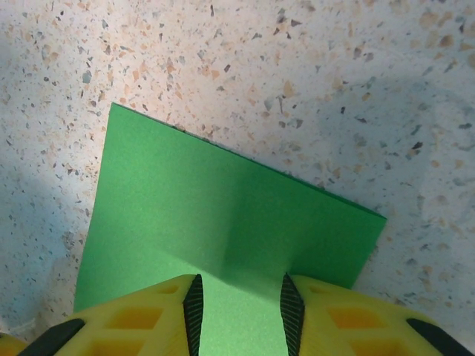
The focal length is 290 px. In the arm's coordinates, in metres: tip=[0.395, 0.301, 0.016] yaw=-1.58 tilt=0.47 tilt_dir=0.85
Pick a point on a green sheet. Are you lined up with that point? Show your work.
Green sheet: pixel (183, 205)
Spot straight below the gripper: (249, 280)
Gap right in the image ≈ -0.024 m
Gap up in the image ≈ 0.024 m
Image right, in the arm's axes = (cos(yaw), sin(yaw)) = (cos(-1.58), sin(-1.58)) = (-0.009, -1.000)
Image up, in the arm's axes = (-sin(yaw), cos(yaw)) = (1.000, -0.009)
Move = gap right × image right + gap up × image up = -0.024 × (-0.009, -1.000) + 0.024 × (1.000, -0.009) = (0.024, 0.024) m
Target = tip + move = (0.395, 0.301) + (0.024, 0.024) = (0.419, 0.325) m
Distance to move = √(0.024² + 0.024²) = 0.034 m
Lined up (within 0.02 m)? 0.034 ≥ 0.02, so no
